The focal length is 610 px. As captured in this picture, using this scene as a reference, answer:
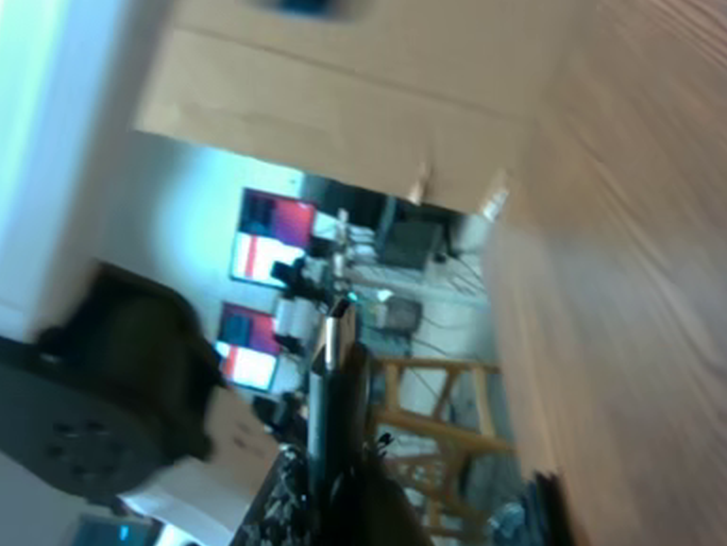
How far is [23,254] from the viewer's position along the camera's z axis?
0.23 metres

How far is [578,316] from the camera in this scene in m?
0.54

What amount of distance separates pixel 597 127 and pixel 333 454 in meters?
0.57

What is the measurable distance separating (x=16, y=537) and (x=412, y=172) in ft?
14.32

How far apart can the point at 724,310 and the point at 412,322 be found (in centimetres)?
371.6

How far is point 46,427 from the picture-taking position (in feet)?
0.83

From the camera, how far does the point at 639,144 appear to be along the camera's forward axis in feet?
1.66

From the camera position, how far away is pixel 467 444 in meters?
2.34

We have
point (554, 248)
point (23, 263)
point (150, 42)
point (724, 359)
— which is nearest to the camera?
point (150, 42)

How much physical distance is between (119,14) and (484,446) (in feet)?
7.64

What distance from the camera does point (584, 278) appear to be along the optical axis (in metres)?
0.54

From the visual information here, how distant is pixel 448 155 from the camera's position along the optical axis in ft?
2.55

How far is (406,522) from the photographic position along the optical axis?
7.0 cm

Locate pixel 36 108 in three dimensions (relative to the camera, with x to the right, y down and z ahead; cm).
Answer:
(-11.2, -5.6, 20.5)

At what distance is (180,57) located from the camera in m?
0.71

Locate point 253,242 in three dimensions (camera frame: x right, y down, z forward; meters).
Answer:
(-0.672, -0.187, 3.736)

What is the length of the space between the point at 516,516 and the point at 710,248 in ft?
0.97

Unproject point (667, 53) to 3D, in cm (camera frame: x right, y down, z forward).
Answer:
(24.6, -17.8, 49.5)

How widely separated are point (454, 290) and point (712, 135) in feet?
11.30

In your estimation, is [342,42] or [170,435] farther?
[342,42]

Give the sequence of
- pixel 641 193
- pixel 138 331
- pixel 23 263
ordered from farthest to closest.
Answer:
pixel 641 193 → pixel 138 331 → pixel 23 263

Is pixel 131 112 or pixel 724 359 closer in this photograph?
pixel 131 112

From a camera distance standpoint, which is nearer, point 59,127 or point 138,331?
point 59,127
